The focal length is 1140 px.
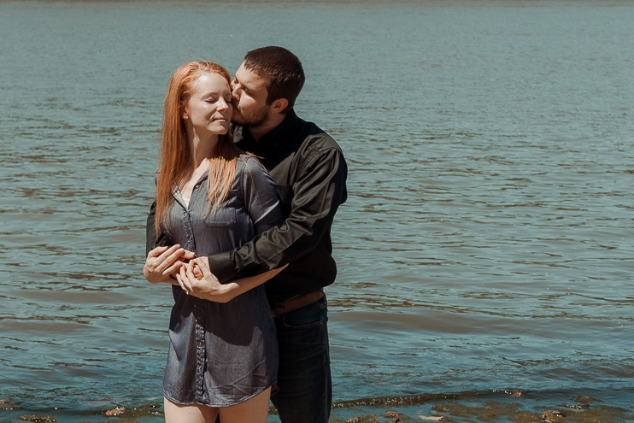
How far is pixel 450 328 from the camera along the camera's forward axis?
428 inches

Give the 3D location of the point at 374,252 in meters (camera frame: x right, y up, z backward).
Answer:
(0.71, -0.51, -14.04)

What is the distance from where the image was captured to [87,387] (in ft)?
29.0

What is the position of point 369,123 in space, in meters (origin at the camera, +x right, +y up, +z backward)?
(1.17, 1.98, -25.88)

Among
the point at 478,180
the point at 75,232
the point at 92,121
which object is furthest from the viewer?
the point at 92,121

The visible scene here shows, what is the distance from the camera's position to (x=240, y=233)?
464cm

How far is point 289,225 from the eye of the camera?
178 inches

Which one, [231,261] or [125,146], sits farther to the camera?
[125,146]

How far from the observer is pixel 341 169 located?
15.3 ft

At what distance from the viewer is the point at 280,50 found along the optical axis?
14.8 feet

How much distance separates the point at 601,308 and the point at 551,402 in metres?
3.12

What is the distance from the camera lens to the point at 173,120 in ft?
15.1

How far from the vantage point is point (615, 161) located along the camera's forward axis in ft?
69.3

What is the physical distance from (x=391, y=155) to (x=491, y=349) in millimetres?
11637

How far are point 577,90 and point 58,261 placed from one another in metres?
22.7

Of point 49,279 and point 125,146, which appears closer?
point 49,279

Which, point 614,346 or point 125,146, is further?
point 125,146

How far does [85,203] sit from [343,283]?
5.56 meters

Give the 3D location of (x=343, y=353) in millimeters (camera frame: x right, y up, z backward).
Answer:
(238, -1258, -10059)

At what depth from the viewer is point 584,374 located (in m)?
9.52

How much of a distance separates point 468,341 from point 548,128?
51.4 feet

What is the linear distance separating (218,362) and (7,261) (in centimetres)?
905

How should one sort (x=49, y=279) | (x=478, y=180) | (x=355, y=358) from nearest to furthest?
(x=355, y=358)
(x=49, y=279)
(x=478, y=180)
